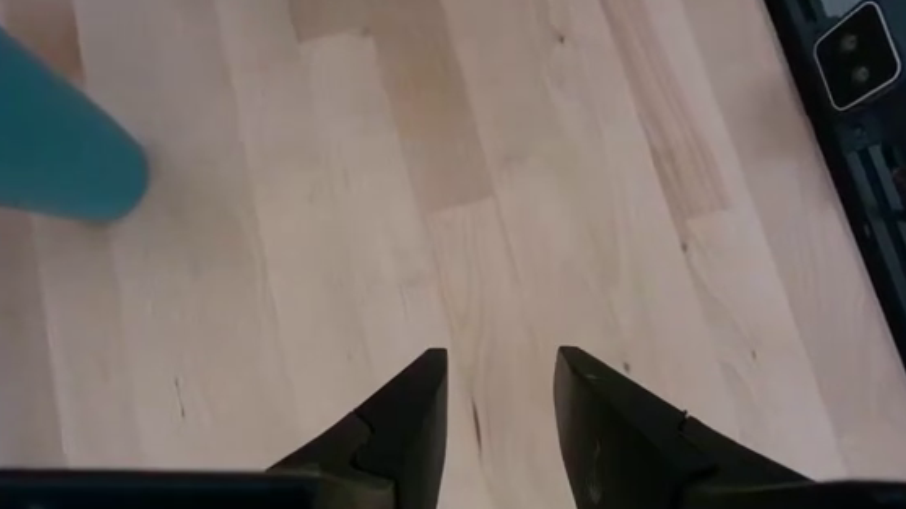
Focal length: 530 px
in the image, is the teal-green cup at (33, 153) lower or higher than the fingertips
higher
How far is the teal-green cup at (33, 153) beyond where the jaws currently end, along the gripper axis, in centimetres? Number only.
14.0
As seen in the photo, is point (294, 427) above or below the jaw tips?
below
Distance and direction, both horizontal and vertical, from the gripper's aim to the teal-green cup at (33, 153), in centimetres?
left by 19.8 and up by 3.1
